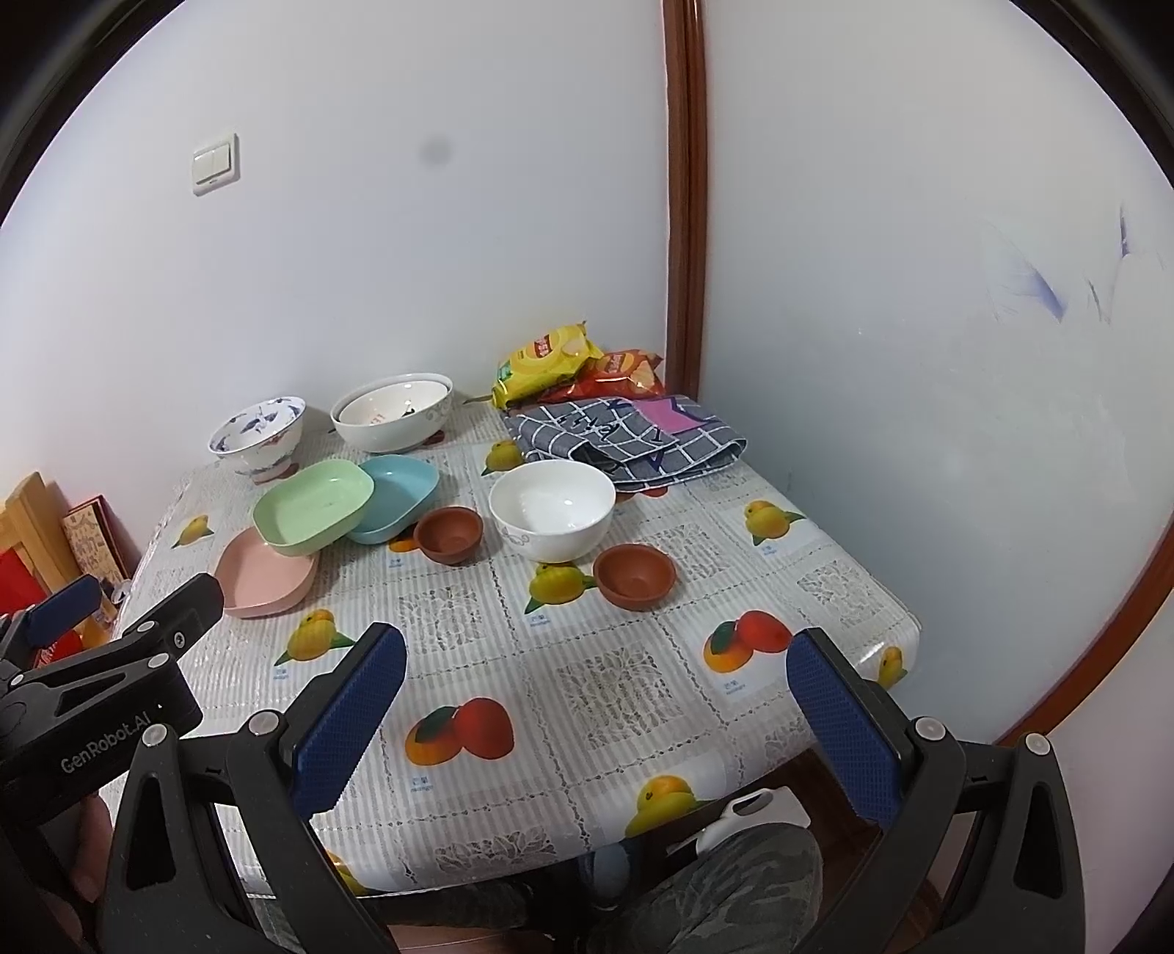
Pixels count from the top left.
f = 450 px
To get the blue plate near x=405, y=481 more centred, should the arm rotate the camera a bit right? No.
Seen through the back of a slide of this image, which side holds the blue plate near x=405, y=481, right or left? Right.
